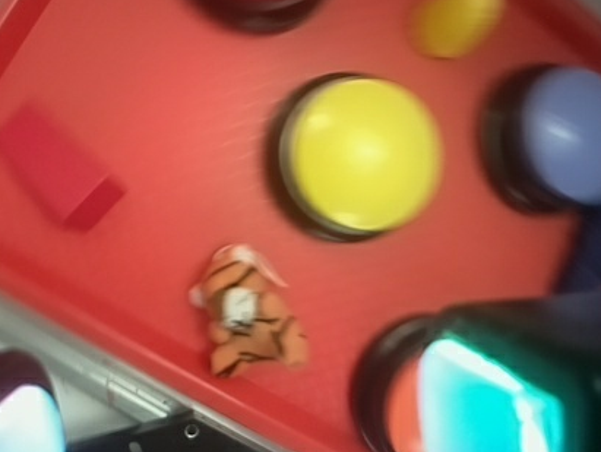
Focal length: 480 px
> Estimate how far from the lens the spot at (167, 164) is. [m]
0.25 metres
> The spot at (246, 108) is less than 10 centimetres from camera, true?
no
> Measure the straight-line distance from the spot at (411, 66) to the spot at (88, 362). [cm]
24 centimetres
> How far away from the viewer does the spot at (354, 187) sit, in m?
0.24 metres
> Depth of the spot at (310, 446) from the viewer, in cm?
26 centimetres
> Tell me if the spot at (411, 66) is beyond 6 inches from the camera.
yes
